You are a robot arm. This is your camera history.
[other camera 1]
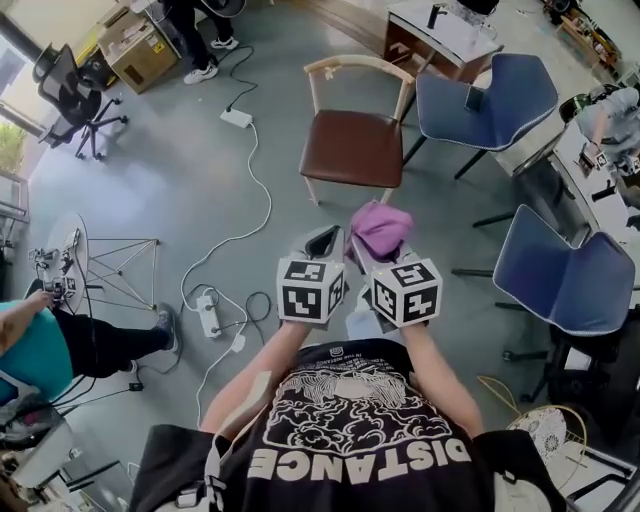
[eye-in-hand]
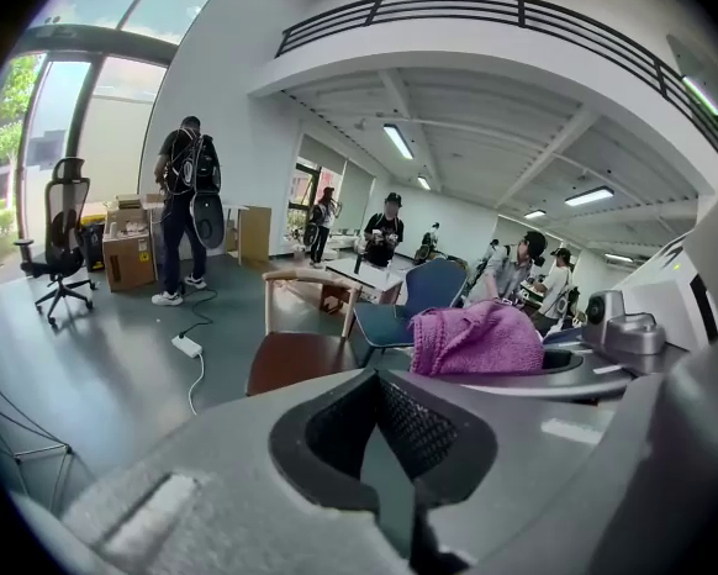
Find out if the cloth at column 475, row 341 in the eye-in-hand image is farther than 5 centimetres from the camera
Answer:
yes
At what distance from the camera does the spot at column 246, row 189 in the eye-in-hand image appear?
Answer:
241 centimetres
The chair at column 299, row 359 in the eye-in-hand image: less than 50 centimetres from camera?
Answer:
no
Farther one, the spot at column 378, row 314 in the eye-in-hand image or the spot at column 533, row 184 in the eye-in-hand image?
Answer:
the spot at column 533, row 184 in the eye-in-hand image
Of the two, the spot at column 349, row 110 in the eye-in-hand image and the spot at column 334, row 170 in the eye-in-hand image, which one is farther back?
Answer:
the spot at column 334, row 170 in the eye-in-hand image
